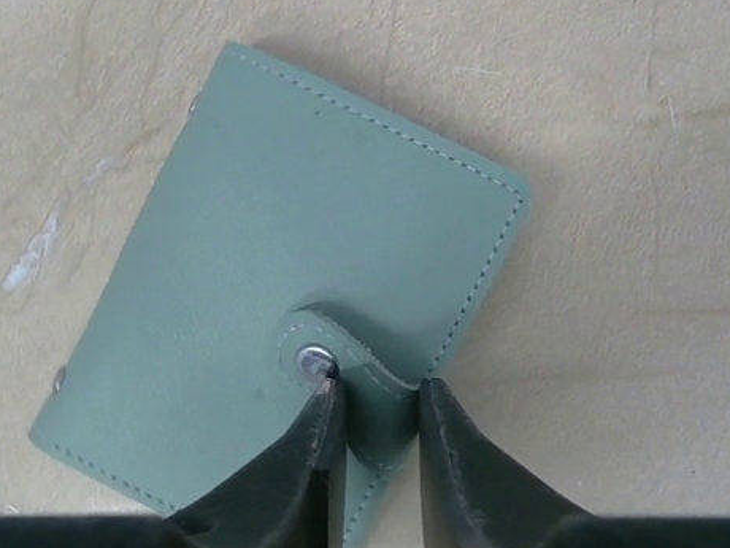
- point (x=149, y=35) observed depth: 17.0 centimetres
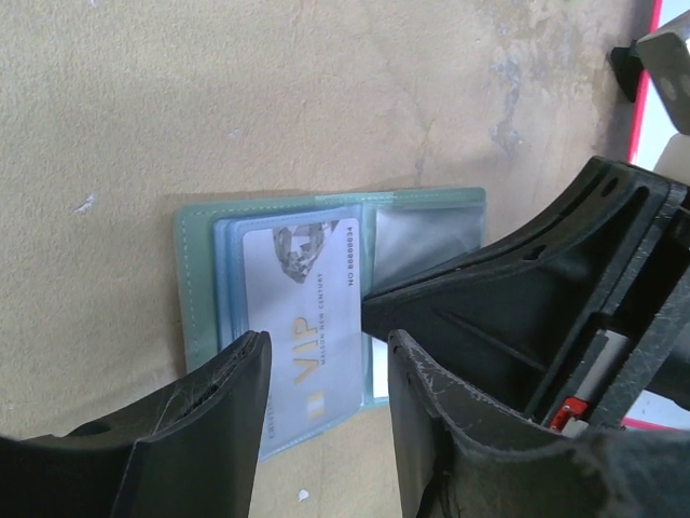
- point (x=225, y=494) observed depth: 9.3 centimetres
